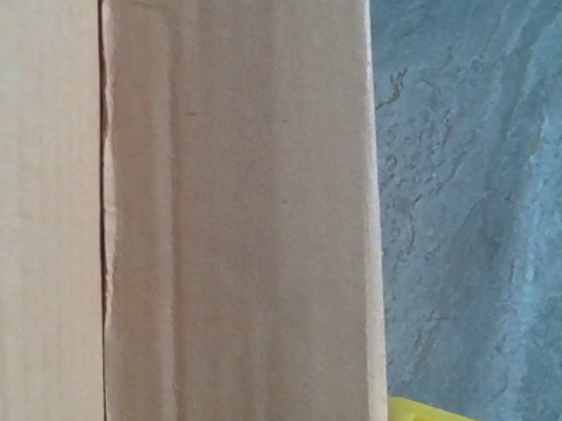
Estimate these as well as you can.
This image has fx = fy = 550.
[request] How far does the camera sit from point <200, 102>?
(A) 7.3 cm
(B) 13.8 cm
[reply] (A) 7.3 cm
[request] From this vantage point, how far off is point <548, 297>?
(A) 32.3 cm
(B) 17.9 cm
[reply] (B) 17.9 cm
[request] farther from camera: point <526, 292> than point <179, 352>?
(A) No
(B) Yes
[reply] (B) Yes
